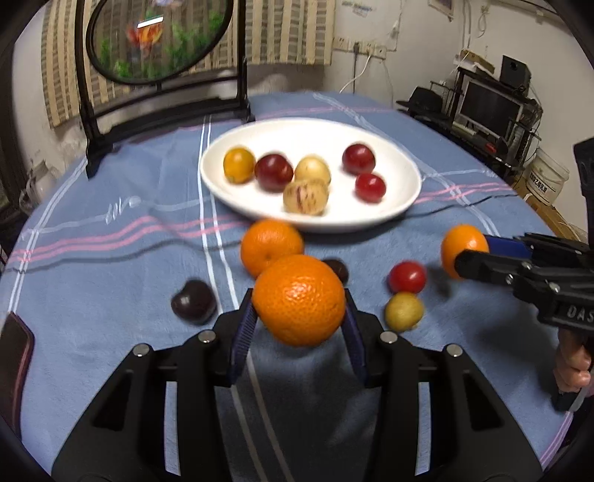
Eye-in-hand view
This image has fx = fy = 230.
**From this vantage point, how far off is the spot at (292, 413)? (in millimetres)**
98

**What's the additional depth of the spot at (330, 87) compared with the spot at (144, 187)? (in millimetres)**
765

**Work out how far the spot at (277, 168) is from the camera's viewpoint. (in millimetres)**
210

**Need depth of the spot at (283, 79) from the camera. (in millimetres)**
925

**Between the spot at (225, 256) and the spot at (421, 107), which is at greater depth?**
spot at (421, 107)

